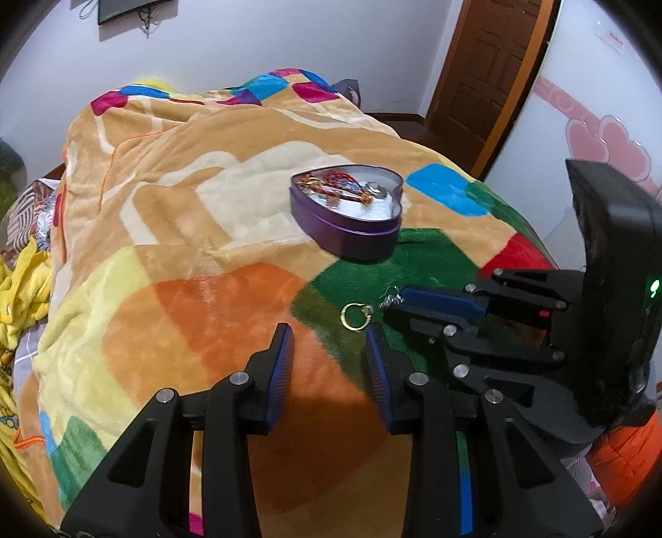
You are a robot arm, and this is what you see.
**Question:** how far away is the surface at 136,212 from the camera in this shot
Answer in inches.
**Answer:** 7.2 in.

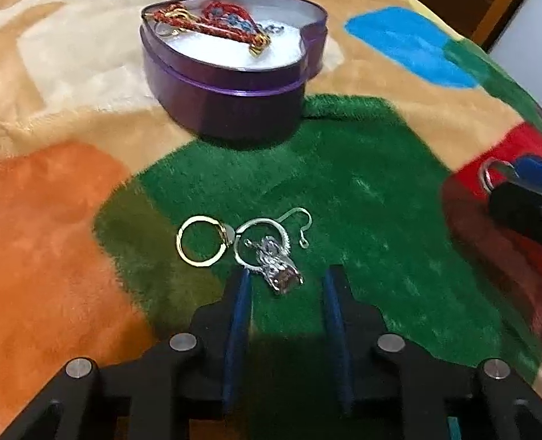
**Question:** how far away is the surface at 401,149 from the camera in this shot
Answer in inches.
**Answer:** 6.3 in.

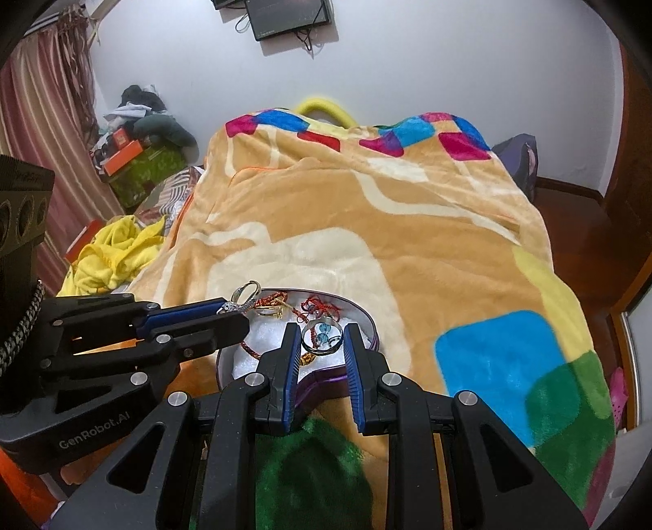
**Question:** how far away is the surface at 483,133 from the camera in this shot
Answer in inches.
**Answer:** 40.5 in.

